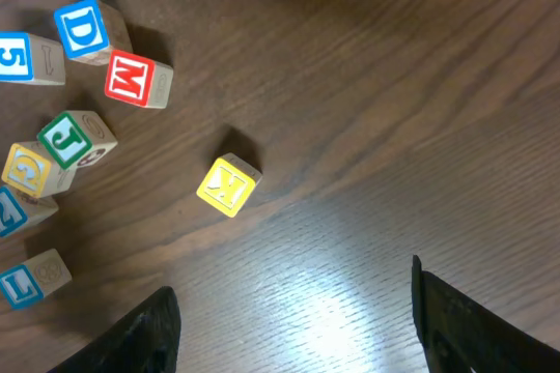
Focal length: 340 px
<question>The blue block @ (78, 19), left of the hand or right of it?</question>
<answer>left</answer>
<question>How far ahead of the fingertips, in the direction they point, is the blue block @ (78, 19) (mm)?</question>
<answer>162</answer>
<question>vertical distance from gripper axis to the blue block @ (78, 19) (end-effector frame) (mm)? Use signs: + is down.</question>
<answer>-79</answer>
